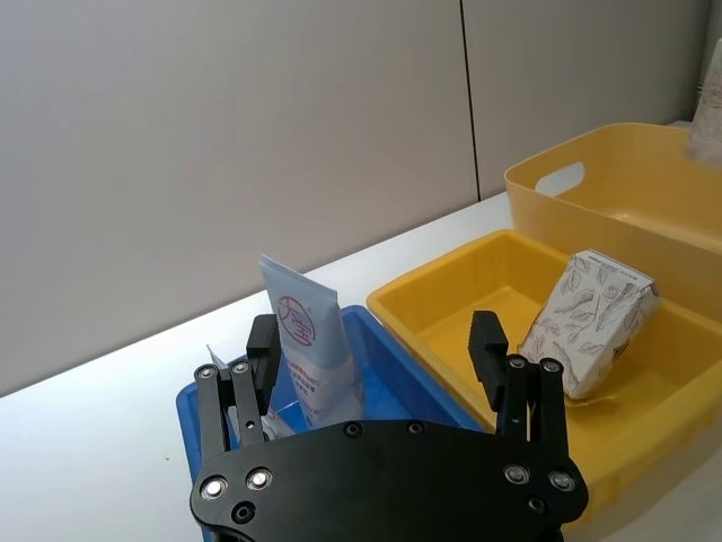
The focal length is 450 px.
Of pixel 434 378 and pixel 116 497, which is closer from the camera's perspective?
pixel 434 378

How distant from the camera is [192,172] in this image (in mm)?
542

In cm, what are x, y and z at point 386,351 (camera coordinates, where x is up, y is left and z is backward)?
(-6.9, -2.3, -38.9)

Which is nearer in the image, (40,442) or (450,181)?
(40,442)

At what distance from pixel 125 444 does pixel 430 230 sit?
0.493 m

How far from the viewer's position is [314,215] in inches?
25.10

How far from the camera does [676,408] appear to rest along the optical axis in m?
0.289

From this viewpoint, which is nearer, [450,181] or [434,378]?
[434,378]

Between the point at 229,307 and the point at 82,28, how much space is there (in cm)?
36.1

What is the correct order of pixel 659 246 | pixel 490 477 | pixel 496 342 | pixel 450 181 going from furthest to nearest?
pixel 450 181
pixel 659 246
pixel 496 342
pixel 490 477

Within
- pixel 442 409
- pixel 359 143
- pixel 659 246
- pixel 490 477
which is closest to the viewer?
pixel 490 477

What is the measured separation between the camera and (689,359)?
35.9cm

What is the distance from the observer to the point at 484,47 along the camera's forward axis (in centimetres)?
61.3

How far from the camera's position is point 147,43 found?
18.21 inches

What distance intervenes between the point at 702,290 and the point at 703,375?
7.9 cm

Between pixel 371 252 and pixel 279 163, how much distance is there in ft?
0.635

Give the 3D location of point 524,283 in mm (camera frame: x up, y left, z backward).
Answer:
(-13, -183, -493)

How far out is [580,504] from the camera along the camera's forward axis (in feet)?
0.321

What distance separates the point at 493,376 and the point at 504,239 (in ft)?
1.203

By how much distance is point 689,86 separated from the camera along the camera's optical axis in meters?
0.849

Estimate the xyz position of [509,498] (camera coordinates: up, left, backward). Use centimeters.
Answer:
(-5.1, -3.4, -10.0)

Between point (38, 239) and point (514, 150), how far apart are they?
2.252ft

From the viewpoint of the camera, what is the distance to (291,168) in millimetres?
591
